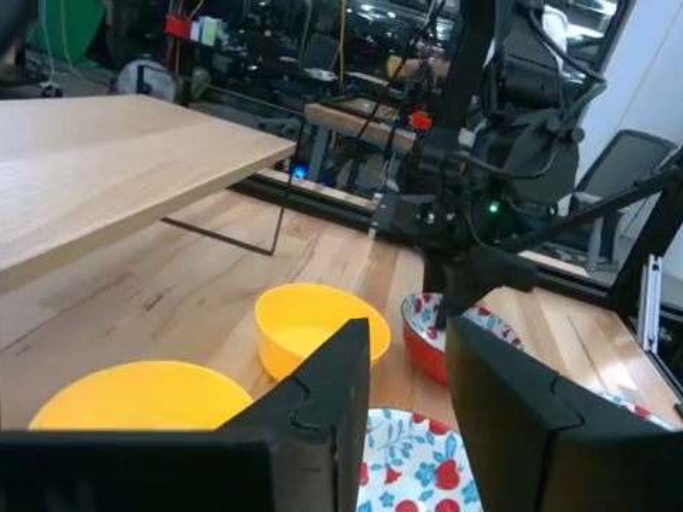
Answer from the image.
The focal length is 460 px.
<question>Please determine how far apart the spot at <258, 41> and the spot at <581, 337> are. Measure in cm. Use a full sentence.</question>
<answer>The actual distance between the spot at <258, 41> and the spot at <581, 337> is close to 371.9 centimeters.</answer>
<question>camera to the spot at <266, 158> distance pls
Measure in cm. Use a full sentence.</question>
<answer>The estimated depth of the spot at <266, 158> from the camera is 44.8 centimeters.</answer>
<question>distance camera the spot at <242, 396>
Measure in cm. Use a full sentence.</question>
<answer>The depth of the spot at <242, 396> is 29.4 centimeters.</answer>
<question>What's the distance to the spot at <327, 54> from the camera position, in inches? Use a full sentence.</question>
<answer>Seen from the camera, the spot at <327, 54> lies at a depth of 143.7 inches.</answer>
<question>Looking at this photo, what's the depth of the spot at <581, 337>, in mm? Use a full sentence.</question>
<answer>In camera coordinates, the spot at <581, 337> has a depth of 597 millimeters.</answer>
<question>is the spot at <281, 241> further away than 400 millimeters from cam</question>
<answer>yes</answer>
